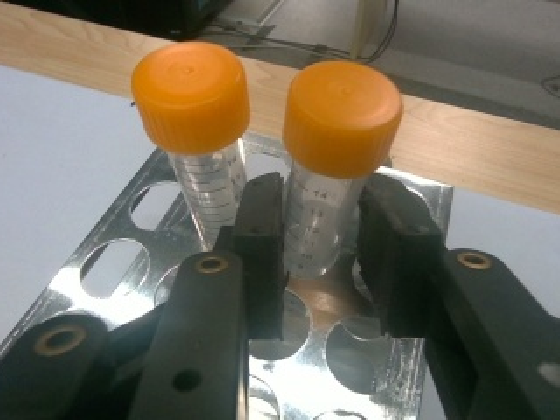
Q1. If the orange-capped tube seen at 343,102 started tipping sideways toward the orange cap seen at 189,90, which side of the orange-capped tube, right or left as the camera sees it, would need a brace? Answer in JSON.
A1. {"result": "left"}

Q2. Wedging a spacer between the orange-capped tube and the orange cap seen at 189,90, should it be placed just left or right of the orange-capped tube in the image? Answer in JSON.
A2. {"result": "left"}

